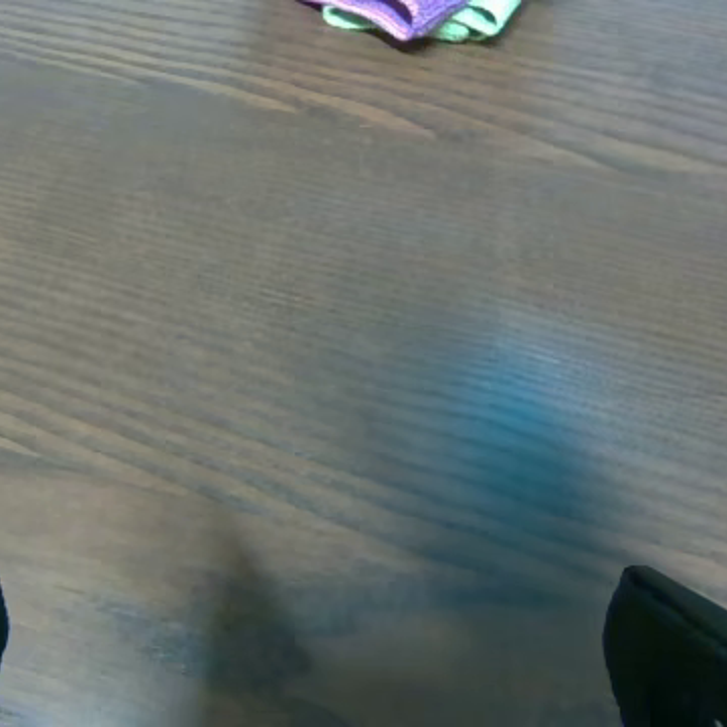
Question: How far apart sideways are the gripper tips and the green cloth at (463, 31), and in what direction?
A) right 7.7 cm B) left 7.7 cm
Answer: A)

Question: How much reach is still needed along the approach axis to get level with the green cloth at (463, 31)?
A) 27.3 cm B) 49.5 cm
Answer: A)

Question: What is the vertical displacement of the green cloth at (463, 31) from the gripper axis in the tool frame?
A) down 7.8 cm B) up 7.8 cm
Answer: B)

